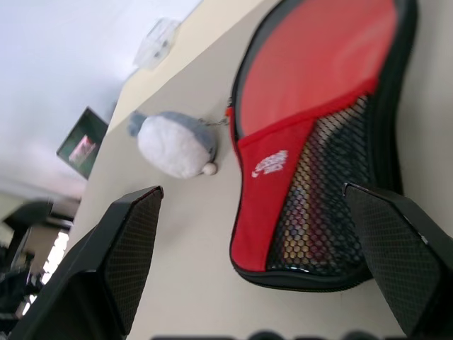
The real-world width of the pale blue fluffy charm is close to 8.4 cm.
